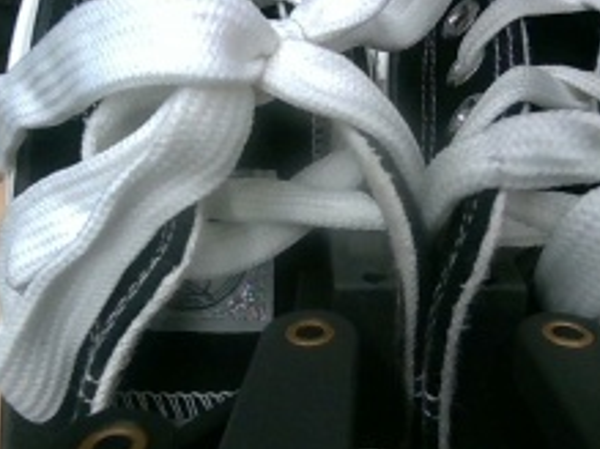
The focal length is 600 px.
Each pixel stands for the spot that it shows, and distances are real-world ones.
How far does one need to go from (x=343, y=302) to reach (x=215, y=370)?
35 mm

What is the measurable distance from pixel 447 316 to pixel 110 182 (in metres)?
0.05

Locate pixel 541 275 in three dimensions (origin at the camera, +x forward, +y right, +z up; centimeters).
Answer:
(8.8, 3.7, -0.8)

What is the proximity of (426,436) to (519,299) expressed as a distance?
0.02 metres

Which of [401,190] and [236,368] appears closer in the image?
[401,190]

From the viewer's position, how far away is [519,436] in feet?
0.24

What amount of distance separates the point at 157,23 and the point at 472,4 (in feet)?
0.24

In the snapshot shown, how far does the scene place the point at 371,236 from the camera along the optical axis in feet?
0.31

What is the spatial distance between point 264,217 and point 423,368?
3.3 cm

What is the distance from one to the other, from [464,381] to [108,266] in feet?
0.18

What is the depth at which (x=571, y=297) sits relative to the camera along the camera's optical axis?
0.08 m

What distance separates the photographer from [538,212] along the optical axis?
3.41 inches

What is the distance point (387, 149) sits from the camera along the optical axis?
0.09m

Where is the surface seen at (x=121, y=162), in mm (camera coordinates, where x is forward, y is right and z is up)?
(83, -24, 8)

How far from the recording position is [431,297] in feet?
0.29

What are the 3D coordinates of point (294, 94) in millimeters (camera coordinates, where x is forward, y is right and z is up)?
(81, -1, 18)

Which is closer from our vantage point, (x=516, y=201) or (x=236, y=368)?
(x=516, y=201)

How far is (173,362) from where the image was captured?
0.11 m

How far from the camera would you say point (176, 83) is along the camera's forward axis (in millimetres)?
79

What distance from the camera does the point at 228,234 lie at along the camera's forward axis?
98mm
